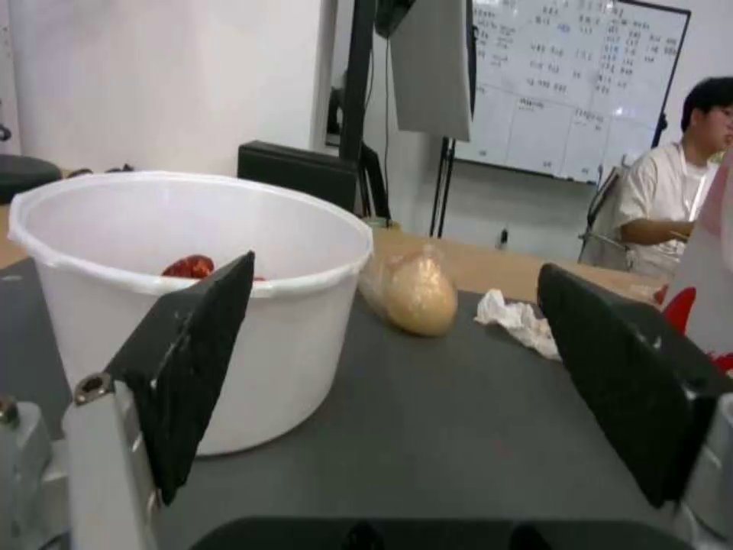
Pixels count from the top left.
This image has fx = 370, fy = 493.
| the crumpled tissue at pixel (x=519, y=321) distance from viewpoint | 43.8 centimetres |
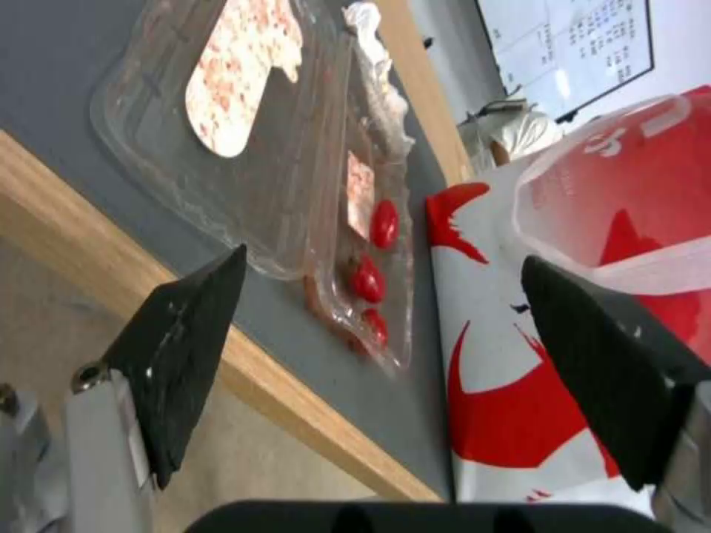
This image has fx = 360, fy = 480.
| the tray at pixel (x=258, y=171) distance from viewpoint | 20.8 centimetres |
